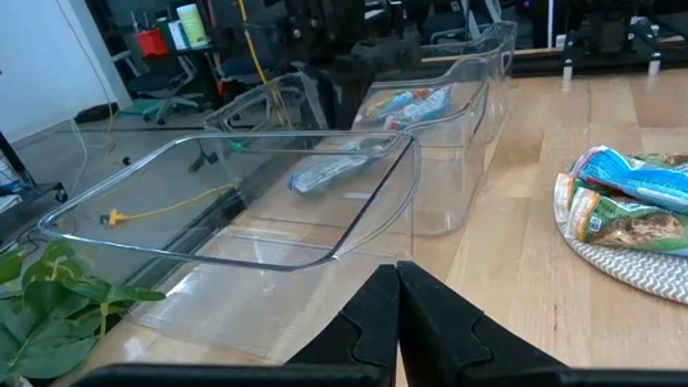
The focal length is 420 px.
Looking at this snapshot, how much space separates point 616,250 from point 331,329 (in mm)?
293

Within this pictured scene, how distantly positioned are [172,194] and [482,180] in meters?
0.305

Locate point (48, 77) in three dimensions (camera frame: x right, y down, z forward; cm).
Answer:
(-292.1, -114.2, 412.7)

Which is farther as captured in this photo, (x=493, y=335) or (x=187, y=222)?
(x=187, y=222)

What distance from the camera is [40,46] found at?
4.015 metres

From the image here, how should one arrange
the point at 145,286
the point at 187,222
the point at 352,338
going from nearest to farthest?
the point at 352,338 → the point at 145,286 → the point at 187,222

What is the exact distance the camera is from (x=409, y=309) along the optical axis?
0.084 meters

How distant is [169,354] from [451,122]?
272 mm

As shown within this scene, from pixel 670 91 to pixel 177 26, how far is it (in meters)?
2.599

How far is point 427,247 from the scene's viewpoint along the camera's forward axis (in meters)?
0.346

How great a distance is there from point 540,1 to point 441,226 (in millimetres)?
700

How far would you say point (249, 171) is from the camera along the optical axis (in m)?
0.429

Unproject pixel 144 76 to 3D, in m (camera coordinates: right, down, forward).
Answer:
(-2.322, -1.358, 4.867)

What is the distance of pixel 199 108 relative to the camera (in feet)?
14.982

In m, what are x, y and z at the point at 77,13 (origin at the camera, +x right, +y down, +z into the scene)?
(-2.698, -1.820, 4.257)

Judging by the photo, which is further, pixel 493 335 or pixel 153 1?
pixel 153 1

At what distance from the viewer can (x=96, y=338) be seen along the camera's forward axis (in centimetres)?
32.0

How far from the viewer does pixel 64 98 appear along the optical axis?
169.27 inches

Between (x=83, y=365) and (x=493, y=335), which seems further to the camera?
(x=83, y=365)

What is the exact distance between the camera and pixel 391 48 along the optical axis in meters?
0.347

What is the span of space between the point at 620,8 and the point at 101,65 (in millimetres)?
5123

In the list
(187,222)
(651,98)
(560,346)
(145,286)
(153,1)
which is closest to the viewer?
(560,346)

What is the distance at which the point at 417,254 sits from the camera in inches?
13.50
